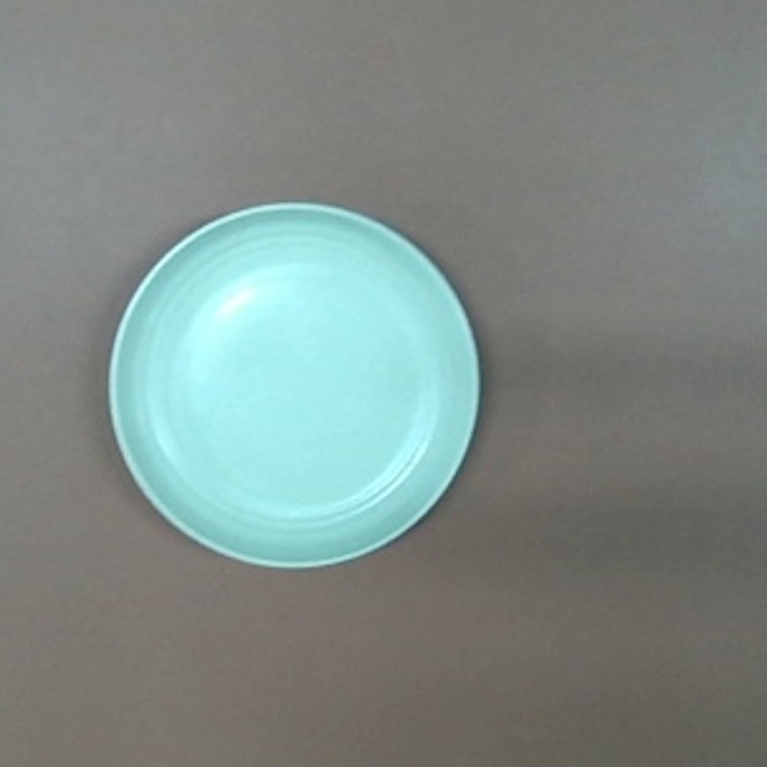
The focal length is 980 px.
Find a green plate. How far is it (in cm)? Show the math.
Position in the image: (292, 383)
Endpoints: (107, 386), (479, 386)
Apparent size = 479 − 107 = 372 px
Real size ≈ 20.1 cm
Distance = focal length × real size / apparent size = 980 × 20.1 / 372 = 53.0 cm
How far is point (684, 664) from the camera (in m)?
0.591
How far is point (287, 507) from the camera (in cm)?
56.4
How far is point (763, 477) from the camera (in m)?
0.569
